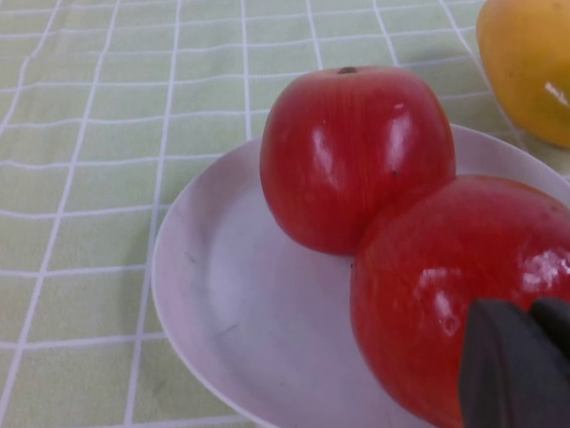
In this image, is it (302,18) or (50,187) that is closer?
(50,187)

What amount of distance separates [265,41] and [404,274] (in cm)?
29.3

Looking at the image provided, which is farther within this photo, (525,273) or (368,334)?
(368,334)

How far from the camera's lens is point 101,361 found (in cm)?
25.7

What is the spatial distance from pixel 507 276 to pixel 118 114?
0.896 feet

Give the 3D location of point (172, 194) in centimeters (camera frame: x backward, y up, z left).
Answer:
(-33.0, 1.0, 5.8)

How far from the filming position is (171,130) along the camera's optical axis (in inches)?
14.64

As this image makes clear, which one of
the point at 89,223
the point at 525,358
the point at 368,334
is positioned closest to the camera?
the point at 525,358

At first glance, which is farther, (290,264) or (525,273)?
(290,264)

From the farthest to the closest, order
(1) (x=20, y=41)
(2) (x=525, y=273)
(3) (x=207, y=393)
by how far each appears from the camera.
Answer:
(1) (x=20, y=41)
(3) (x=207, y=393)
(2) (x=525, y=273)

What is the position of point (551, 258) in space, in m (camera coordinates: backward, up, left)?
(-0.180, -0.012, -0.073)

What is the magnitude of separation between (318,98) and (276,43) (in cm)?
21.6

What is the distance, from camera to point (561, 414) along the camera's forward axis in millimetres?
75

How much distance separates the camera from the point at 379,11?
0.469 metres

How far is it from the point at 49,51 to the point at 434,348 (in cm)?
36.7

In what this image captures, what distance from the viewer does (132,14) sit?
486 mm

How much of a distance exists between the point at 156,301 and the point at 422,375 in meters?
0.110

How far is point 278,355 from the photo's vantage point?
9.95 inches

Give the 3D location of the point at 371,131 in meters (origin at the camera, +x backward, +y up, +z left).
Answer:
(-0.230, 0.029, -0.031)

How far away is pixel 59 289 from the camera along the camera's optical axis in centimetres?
28.6

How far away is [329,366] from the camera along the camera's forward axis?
0.814ft

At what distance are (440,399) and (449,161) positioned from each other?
9.6 centimetres

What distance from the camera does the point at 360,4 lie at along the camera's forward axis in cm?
48.0
